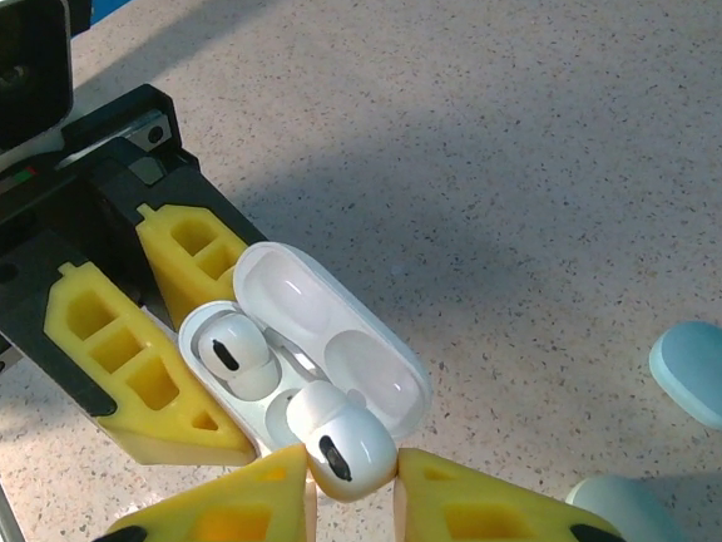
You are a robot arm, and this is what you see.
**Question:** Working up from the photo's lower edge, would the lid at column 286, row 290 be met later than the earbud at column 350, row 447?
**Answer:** yes

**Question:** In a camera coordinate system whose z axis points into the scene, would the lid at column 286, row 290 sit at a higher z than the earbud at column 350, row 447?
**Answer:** yes

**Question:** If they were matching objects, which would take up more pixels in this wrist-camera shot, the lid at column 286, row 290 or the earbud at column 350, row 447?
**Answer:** the earbud

